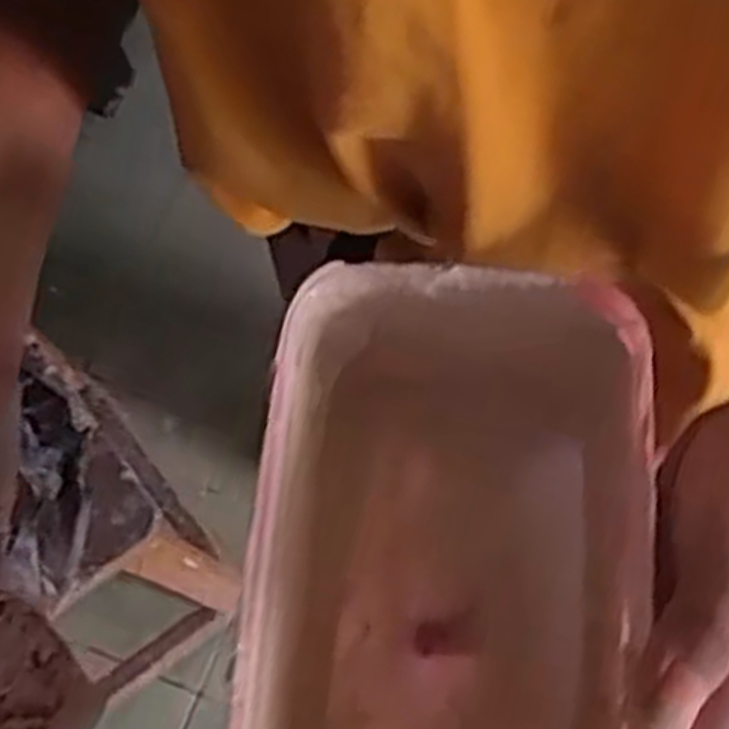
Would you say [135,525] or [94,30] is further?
[135,525]

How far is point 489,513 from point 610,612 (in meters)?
0.052

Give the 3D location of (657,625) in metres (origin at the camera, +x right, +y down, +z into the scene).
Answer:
(0.078, 0.069, 0.292)

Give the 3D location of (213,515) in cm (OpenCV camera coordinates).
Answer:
(-17.9, 18.0, 135.0)

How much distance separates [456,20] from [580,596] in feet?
0.602

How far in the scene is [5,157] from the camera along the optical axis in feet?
1.237

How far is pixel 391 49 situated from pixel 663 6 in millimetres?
69

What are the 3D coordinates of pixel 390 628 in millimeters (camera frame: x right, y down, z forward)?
(9, 88, 371)

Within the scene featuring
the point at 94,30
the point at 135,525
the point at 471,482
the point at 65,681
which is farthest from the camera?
the point at 135,525

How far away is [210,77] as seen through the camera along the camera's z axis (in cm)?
34.1

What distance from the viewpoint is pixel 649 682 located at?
28.3cm

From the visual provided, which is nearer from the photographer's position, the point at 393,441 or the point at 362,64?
the point at 362,64

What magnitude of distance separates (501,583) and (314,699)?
0.072 m

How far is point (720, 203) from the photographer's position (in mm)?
342

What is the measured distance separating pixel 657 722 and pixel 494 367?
0.149 m

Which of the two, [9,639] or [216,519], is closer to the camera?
[9,639]

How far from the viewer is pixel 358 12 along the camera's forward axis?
0.909 ft

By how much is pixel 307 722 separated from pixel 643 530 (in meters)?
0.130

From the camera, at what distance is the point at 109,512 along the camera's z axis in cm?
84.1

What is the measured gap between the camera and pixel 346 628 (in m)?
0.373

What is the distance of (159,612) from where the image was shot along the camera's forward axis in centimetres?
120.5

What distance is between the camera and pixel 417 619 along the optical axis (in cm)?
37.1

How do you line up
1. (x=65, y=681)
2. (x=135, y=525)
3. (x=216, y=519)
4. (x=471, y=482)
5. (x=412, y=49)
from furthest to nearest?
(x=216, y=519)
(x=135, y=525)
(x=471, y=482)
(x=65, y=681)
(x=412, y=49)
